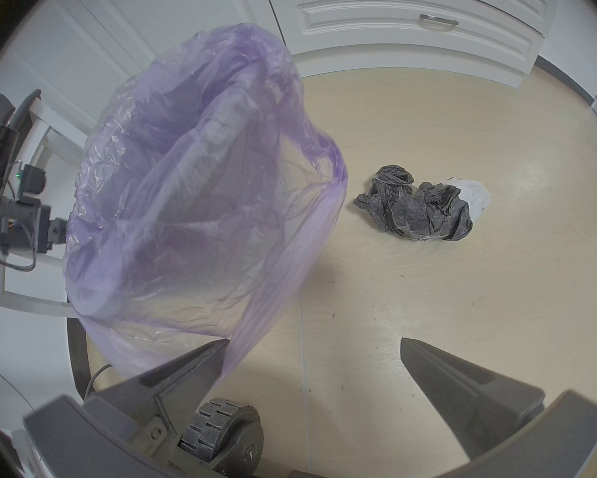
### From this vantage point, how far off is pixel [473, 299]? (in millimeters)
191 mm

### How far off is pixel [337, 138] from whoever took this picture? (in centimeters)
34.0 cm

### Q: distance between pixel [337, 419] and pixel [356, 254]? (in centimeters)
25.7 cm

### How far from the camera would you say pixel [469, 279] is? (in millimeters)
202 mm

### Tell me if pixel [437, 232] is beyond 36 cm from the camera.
no

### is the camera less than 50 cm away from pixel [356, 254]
yes

